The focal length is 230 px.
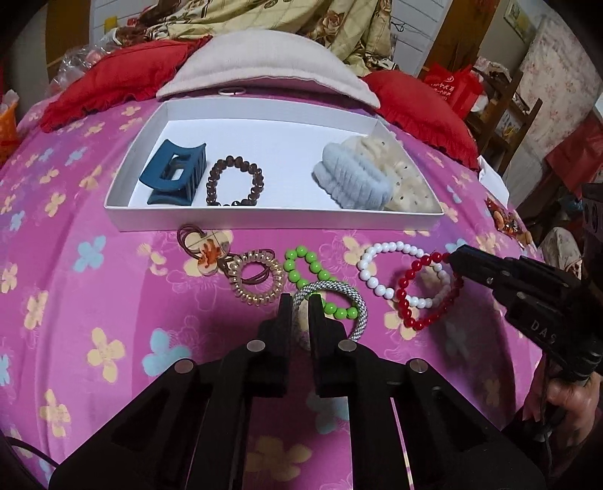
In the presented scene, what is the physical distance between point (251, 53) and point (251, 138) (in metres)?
0.210

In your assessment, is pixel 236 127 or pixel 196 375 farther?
pixel 236 127

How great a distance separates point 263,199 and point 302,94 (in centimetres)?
32.1

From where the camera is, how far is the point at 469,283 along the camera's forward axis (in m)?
0.219

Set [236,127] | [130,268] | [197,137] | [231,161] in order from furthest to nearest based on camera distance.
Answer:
1. [236,127]
2. [197,137]
3. [231,161]
4. [130,268]

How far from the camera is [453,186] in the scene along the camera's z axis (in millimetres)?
335

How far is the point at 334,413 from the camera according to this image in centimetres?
12.7

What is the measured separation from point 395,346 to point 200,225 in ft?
0.605

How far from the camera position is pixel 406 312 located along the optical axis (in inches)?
6.71

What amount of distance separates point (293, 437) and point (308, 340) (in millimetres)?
71

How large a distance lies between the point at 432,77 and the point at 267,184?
4.444 ft

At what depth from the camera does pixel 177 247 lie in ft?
0.551

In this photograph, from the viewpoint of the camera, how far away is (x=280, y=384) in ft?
0.219

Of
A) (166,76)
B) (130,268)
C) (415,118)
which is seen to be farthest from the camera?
(415,118)

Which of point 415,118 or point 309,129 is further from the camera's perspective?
point 415,118

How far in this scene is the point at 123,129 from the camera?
23.8 cm

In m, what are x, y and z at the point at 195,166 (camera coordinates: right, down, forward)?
(-0.090, -0.070, 0.181)

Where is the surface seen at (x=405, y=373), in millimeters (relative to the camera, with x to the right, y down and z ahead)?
(38, 44, 67)

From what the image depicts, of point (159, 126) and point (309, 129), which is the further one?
point (309, 129)

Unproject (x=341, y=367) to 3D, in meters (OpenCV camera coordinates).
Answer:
(0.015, 0.043, 0.073)

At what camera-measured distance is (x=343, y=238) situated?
0.210m

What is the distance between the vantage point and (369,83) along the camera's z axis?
46.5 centimetres

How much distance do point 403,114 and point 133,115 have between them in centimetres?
53.2
